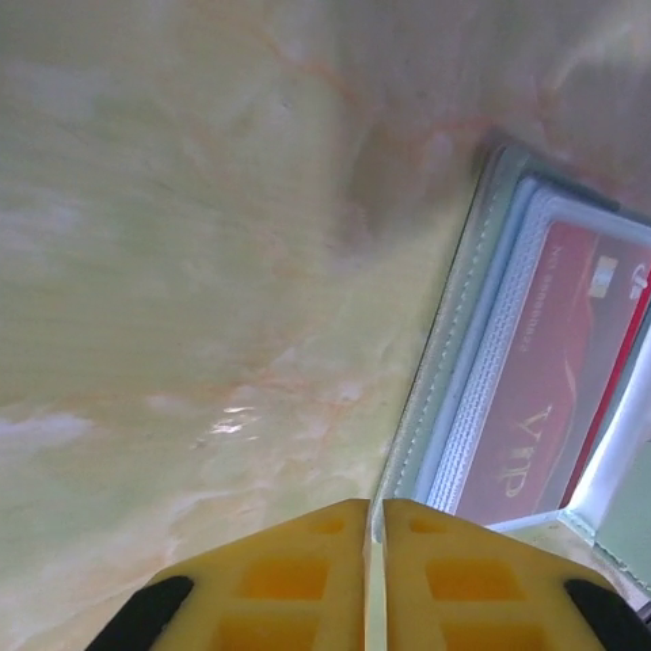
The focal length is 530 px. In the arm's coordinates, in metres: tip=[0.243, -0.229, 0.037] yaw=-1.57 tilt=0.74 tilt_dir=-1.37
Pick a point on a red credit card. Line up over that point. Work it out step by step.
Red credit card: at (594, 278)
Spot straight below the gripper: (295, 430)
Offset right in the picture ≈ 0.075 m
Offset up in the picture ≈ 0.025 m
Picture right, in the arm's axes = (cos(yaw), sin(yaw)) = (cos(-1.57), sin(-1.57)) = (0.001, -1.000)
Picture up, in the arm's axes = (-sin(yaw), cos(yaw)) = (1.000, 0.001)
Move = offset right * picture right + offset up * picture up = 0.075 * (0.001, -1.000) + 0.025 * (1.000, 0.001) = (0.025, -0.075) m
Target = tip + move = (0.243, -0.229) + (0.025, -0.075) = (0.268, -0.304) m
Distance to move = sqrt(0.025^2 + (-0.075)^2) = 0.079 m
Lined up already (within 0.02 m)? 0.079 >= 0.02, so no
